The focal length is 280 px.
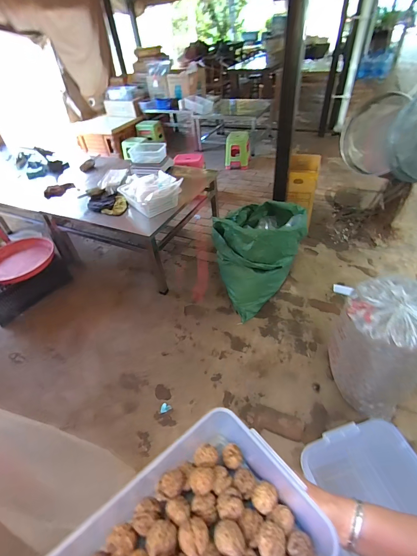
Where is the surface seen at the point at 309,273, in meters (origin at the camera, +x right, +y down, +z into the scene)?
(0.756, -0.035, 2.085)

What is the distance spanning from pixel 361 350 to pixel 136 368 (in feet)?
3.871

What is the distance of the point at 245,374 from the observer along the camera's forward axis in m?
1.575

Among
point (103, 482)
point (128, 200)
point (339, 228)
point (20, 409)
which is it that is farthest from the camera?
point (339, 228)

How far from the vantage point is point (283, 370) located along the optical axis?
1.570 m

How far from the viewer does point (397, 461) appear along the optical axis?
99.6 cm

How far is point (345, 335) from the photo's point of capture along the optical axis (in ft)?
3.854

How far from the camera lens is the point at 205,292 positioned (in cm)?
202.6

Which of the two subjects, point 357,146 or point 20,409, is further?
point 357,146

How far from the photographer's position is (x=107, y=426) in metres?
1.429

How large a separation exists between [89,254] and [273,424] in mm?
1968

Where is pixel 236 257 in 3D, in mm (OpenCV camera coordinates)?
(168, -123, 1666)

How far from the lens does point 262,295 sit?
1.797 meters

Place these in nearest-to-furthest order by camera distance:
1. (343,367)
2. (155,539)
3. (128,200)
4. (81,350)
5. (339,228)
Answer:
1. (155,539)
2. (343,367)
3. (81,350)
4. (128,200)
5. (339,228)

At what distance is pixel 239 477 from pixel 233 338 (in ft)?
4.543

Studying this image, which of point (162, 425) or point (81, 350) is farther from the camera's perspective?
point (81, 350)

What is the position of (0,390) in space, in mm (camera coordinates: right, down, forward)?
(-1176, 636, 1570)

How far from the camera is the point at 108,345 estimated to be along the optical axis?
1.753 meters

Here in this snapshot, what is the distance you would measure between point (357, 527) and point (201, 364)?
1336 millimetres

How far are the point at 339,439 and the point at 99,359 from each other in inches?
51.95

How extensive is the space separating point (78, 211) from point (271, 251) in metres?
1.528

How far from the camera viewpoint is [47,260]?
2071mm
